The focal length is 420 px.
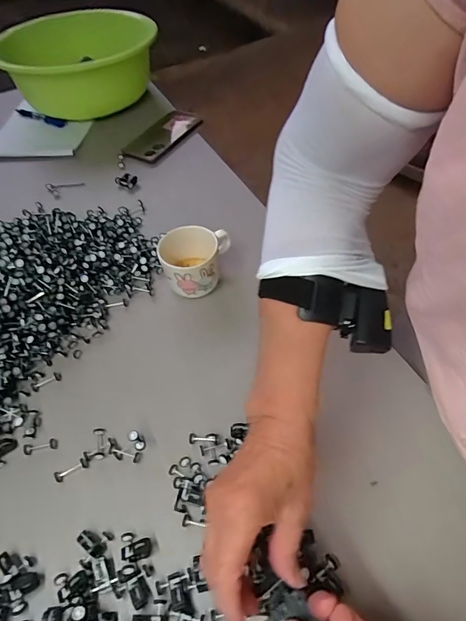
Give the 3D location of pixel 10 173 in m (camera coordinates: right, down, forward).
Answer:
(-0.376, -0.231, 0.704)

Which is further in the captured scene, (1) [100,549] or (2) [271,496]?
(1) [100,549]

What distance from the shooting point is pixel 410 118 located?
245mm

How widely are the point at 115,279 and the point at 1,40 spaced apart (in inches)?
23.90

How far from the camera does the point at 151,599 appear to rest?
0.341 meters

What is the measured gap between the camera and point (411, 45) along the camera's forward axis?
0.213 metres

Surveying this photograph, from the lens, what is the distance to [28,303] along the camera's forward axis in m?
0.484

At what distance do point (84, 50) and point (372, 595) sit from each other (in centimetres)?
99.4

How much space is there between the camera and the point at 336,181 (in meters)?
0.299

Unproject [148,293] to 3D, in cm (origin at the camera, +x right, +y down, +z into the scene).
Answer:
(-11.0, -2.2, 54.3)

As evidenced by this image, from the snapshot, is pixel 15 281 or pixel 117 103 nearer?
pixel 15 281

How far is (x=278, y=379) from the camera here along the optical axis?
1.006 ft

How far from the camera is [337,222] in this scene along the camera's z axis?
313mm

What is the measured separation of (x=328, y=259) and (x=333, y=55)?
0.426ft

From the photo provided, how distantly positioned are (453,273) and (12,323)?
457mm

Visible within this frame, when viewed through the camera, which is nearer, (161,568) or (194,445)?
(161,568)

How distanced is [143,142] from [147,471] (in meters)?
0.567

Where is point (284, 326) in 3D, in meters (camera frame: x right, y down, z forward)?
(0.038, 0.011, 0.306)

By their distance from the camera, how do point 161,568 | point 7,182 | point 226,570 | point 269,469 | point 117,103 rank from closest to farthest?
point 226,570 → point 269,469 → point 161,568 → point 7,182 → point 117,103

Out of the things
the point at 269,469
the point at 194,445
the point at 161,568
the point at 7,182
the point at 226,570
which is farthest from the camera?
the point at 7,182

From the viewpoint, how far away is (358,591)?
13.39 inches

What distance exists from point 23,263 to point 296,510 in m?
0.393

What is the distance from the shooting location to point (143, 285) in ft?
1.809
